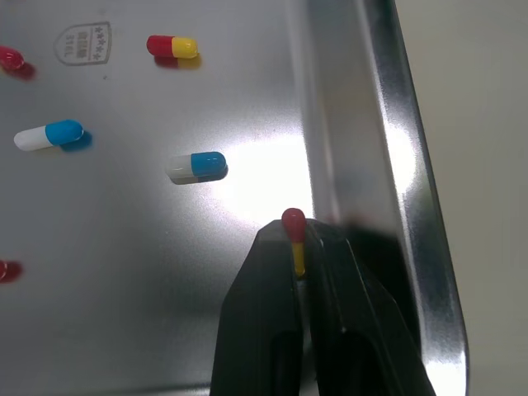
1. Any idea how far the red-yellow capsule at pixel (292, 224) is from the small stamp at pixel (83, 43)?
[A] 78 millimeters
[B] 163 millimeters
[C] 237 millimeters
[D] 113 millimeters
[D] 113 millimeters
2. Grasp planning: width of the small stamp at pixel (83, 43)?
[A] 11 millimeters
[B] 23 millimeters
[C] 6 millimeters
[D] 46 millimeters
[B] 23 millimeters
3. Camera-to-blue-white capsule at pixel (196, 167) range?
[A] 210 millimeters
[B] 107 millimeters
[B] 107 millimeters
4. Would you say the red-yellow capsule at pixel (292, 224) or the small stamp at pixel (83, 43) is farther from the camera?
[A] the small stamp
[B] the red-yellow capsule
[A] the small stamp
